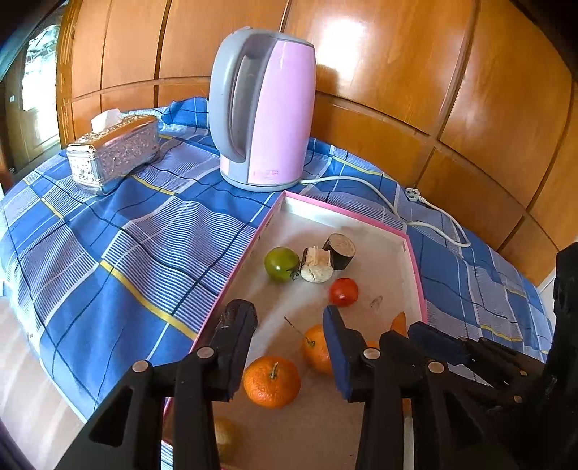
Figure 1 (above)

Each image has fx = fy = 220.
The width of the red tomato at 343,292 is 1.1 inches.
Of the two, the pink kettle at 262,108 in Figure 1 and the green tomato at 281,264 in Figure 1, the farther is the pink kettle.
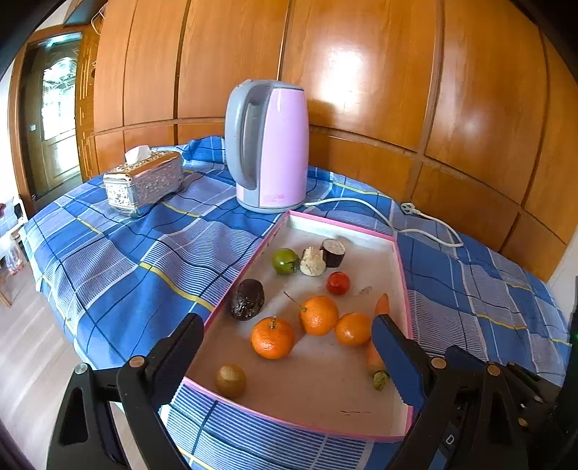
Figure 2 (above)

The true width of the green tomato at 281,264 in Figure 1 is 1.3 inches.
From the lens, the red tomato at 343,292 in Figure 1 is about 7.9 inches away.
